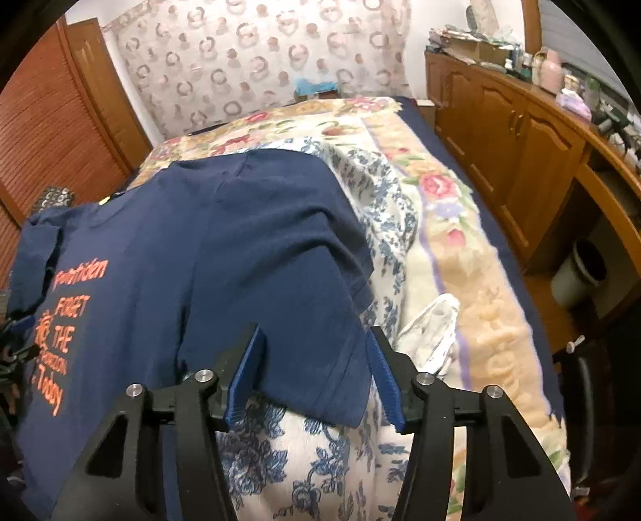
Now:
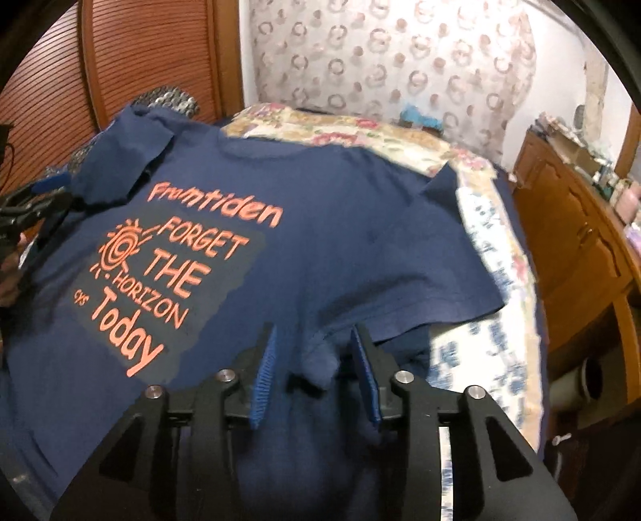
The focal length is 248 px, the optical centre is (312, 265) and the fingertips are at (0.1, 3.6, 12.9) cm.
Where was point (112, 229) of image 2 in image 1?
[37, 323]
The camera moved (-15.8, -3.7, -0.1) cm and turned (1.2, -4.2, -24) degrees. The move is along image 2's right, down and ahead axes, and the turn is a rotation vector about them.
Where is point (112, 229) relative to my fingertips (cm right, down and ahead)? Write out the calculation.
Match in image 1: (37, 323)
Lens distortion: too large to triangulate
Estimated depth ≈ 20.0 cm
Right of the camera ≈ -21.6 cm
Down from the camera ≈ -3.9 cm
From the fingertips = (right, down, depth) − fingertips = (-21.6, -3.9, 20.0) − (0.1, 3.6, 12.9) = (-21.7, -7.5, 7.1) cm
Between the fingers? no
